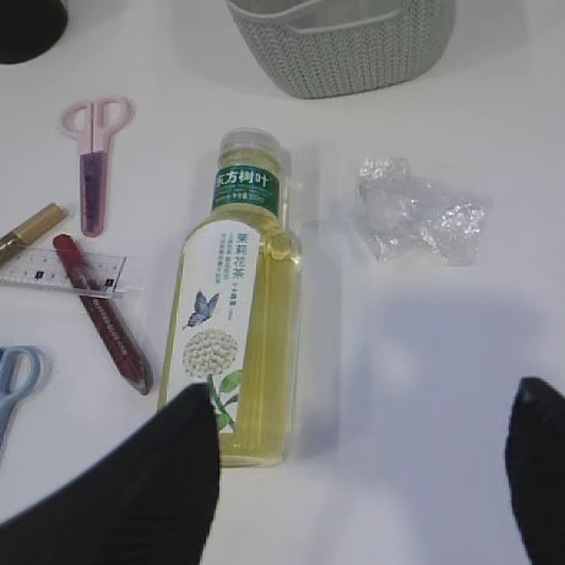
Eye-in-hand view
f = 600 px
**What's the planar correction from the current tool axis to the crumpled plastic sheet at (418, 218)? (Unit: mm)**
The gripper should go 42 mm to the right and 54 mm down.

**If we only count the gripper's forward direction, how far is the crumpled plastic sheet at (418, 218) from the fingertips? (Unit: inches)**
Roughly 10.2 in ahead of the tips.

